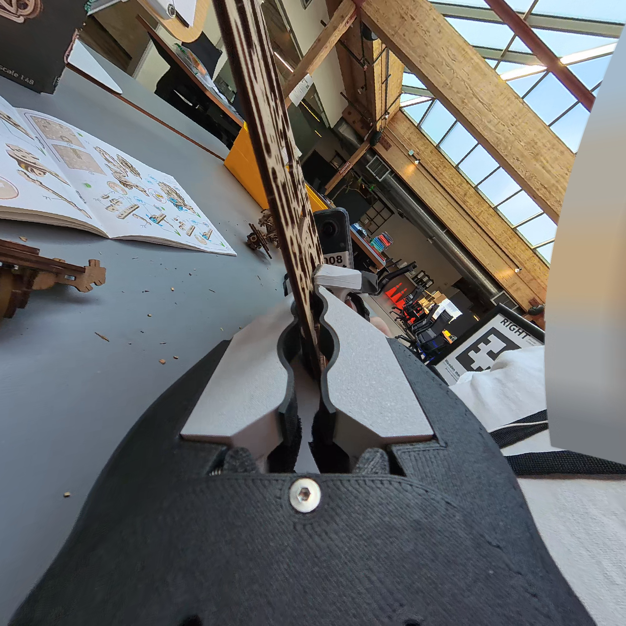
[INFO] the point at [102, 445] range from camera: 0.108 m
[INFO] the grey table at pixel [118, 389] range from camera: 0.127 m
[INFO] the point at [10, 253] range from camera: 0.101 m
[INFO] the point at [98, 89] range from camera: 0.366 m
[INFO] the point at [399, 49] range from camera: 3.690 m
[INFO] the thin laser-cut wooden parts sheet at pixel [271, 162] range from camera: 0.076 m
